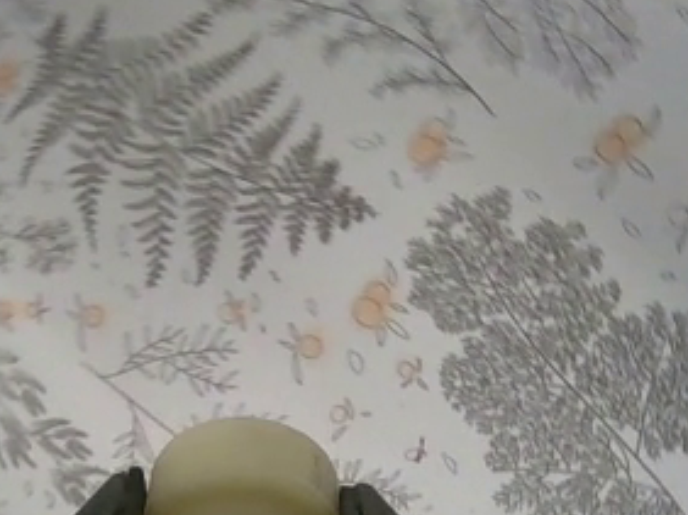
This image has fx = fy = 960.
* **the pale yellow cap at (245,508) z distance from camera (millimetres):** 130
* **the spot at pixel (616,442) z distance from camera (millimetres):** 314
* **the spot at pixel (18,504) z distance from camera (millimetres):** 363
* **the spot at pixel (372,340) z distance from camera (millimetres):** 340
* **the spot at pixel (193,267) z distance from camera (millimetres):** 360
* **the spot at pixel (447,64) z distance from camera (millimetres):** 349
